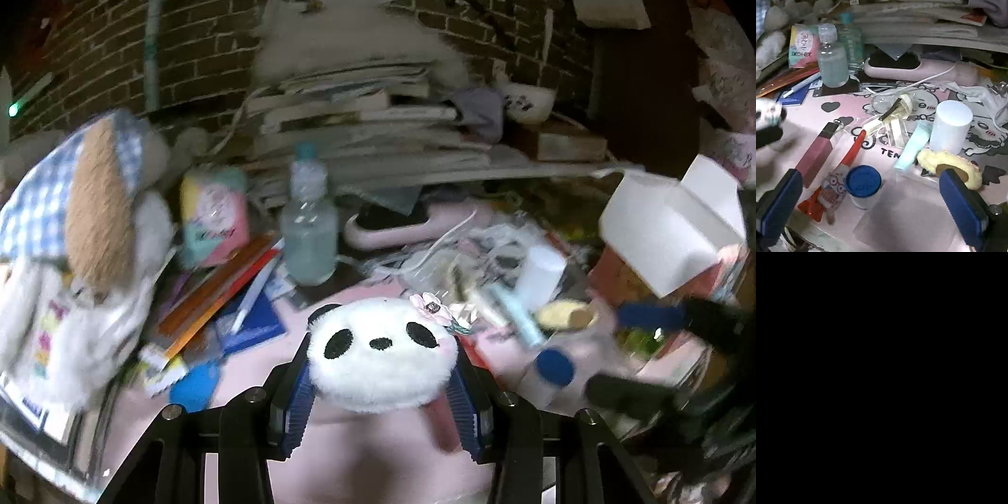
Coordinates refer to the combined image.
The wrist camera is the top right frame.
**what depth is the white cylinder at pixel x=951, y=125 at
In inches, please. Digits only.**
6.8

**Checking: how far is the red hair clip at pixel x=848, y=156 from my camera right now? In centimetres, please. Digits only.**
19.7

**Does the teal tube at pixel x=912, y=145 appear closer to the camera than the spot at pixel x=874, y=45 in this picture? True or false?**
true

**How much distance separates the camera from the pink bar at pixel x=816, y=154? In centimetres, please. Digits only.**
19.4

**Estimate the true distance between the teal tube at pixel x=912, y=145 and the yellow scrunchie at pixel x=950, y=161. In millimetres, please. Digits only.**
50

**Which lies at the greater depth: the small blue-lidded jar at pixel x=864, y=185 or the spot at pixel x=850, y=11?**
spot at pixel x=850, y=11

